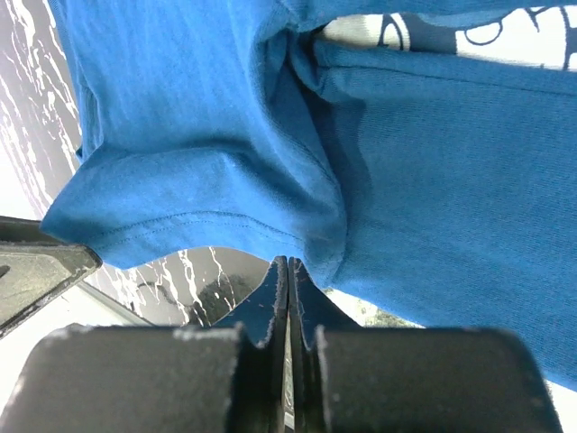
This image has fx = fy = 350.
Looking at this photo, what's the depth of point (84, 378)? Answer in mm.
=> 31 millimeters.
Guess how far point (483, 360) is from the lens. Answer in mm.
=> 32 millimeters.
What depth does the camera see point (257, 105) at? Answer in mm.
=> 112 millimeters.
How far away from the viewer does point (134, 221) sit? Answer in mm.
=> 187 millimeters.
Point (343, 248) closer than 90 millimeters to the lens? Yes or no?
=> No.
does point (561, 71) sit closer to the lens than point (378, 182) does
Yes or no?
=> Yes.
